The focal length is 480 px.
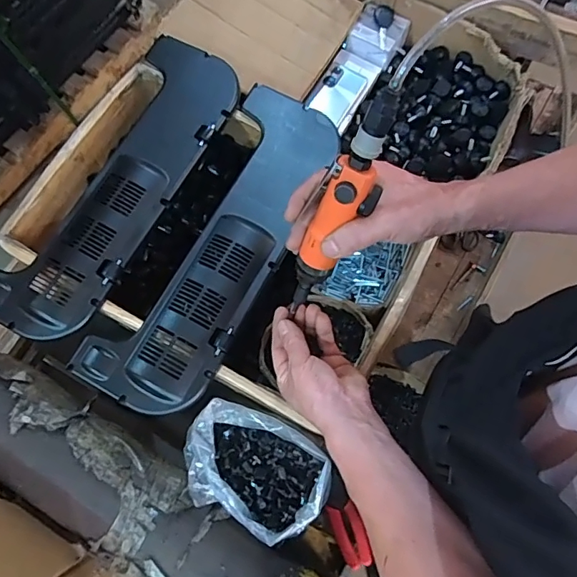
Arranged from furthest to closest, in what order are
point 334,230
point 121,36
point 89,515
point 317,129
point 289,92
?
point 121,36
point 289,92
point 317,129
point 89,515
point 334,230

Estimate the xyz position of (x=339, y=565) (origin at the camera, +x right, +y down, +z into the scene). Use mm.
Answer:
(77, 419, 734)

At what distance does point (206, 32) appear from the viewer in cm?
79.0

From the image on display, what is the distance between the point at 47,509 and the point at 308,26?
2.671ft

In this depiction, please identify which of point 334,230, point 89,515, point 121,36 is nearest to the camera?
point 334,230

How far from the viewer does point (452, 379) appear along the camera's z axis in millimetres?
495

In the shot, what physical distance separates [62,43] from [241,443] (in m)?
1.763

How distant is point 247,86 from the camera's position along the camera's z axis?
78.6cm

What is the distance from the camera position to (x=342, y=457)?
48.4 cm

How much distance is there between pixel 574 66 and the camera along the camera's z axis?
0.852 m

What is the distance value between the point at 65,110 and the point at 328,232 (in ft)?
4.835

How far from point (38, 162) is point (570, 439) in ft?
5.728

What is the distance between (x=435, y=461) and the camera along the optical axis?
0.473m

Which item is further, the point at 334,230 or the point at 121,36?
the point at 121,36

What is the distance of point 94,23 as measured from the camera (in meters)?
1.712

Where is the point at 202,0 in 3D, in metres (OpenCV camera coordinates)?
(-0.144, -0.485, 0.812)

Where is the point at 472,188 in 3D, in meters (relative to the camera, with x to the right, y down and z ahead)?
(0.172, -0.093, 0.451)

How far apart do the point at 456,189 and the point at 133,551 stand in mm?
519

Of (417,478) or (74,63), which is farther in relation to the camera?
(74,63)

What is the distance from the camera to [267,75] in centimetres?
78.6

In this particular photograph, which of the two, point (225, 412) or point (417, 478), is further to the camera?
point (225, 412)

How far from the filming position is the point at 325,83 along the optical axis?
0.846m

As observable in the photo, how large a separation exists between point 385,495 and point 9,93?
165.4 centimetres
